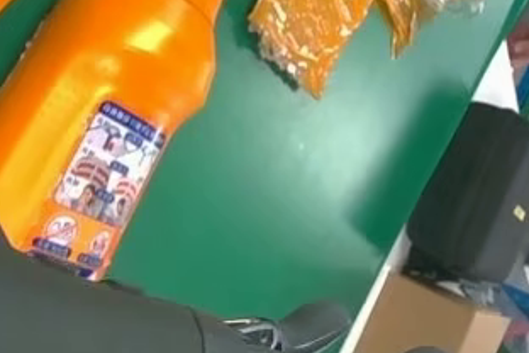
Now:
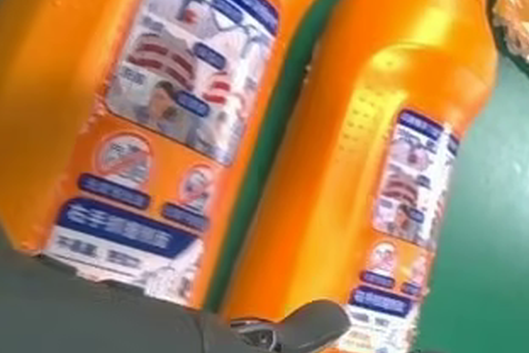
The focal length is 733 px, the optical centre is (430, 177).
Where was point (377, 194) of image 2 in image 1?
[65, 172]
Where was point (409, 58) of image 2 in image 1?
[121, 58]
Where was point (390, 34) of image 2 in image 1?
[108, 33]
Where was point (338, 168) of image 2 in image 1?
[31, 143]
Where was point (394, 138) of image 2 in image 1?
[92, 125]
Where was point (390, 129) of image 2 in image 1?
[90, 117]
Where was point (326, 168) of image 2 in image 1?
[20, 141]
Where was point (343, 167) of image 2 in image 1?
[36, 142]
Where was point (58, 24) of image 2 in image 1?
out of view
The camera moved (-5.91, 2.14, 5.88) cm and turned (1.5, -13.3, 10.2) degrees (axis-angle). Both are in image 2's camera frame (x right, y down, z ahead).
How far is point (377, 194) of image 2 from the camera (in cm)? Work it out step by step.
In image 1: (65, 172)
Lens distortion: small
Without the rotation = (65, 172) rotated by (-1.5, 13.3, -10.2) degrees = (263, 236)
Disparity in x = 263 − 377 = -114 px
Pixels from centre = 263 − 430 = -167 px
Depth = (focal length × move right − pixels from centre × move ahead) / disparity = (733 × (-5.91) − (-167) × 5.88) / (-114) = (-4332.03 − (-981.96)) / (-114) = -3350.07 / (-114) = 29.4 cm
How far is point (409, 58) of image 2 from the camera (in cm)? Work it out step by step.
In image 1: (121, 58)
Lens distortion: small
Without the rotation = (121, 58) rotated by (-1.5, 13.3, -10.2) degrees = (293, 123)
Disparity in x = 293 − 409 = -116 px
Pixels from centre = 293 − 430 = -137 px
Depth = (focal length × move right − pixels from centre × move ahead) / disparity = (733 × (-5.91) − (-137) × 5.88) / (-116) = (-4332.03 − (-805.56)) / (-116) = -3526.47 / (-116) = 30.4 cm
